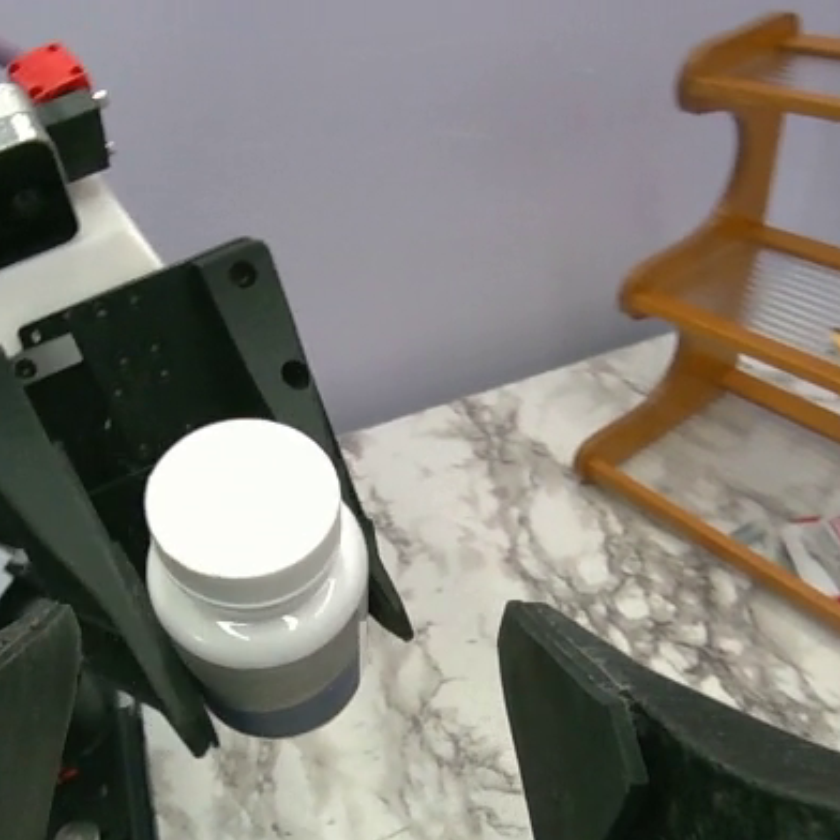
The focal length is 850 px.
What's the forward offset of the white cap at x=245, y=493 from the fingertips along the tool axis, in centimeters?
2.9
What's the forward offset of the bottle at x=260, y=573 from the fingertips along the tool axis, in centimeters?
1.2
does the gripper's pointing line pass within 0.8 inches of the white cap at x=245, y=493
Yes
